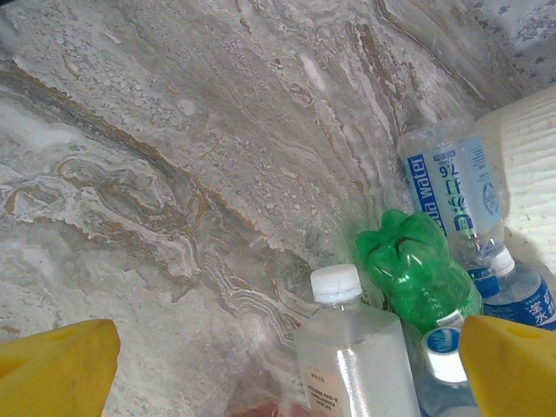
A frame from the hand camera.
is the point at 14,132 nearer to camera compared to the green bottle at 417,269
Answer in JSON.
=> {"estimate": true}
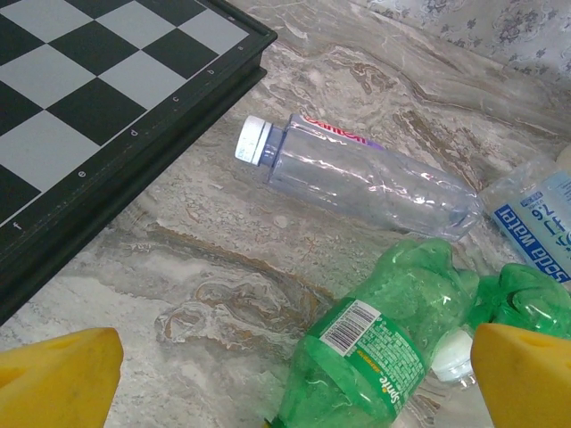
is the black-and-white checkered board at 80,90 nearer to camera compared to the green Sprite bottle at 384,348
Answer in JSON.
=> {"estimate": false}
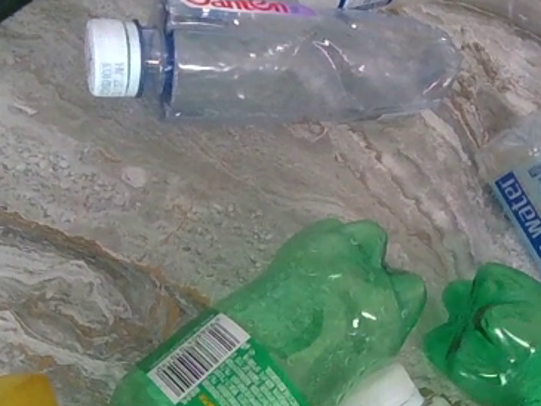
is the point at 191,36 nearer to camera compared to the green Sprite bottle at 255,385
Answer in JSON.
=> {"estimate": false}
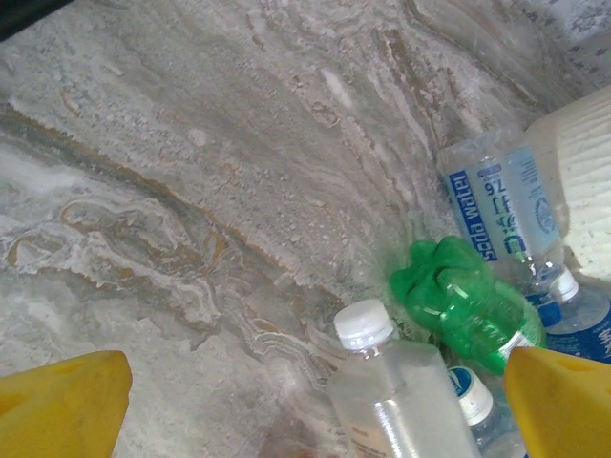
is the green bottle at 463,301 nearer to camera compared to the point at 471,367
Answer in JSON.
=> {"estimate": true}
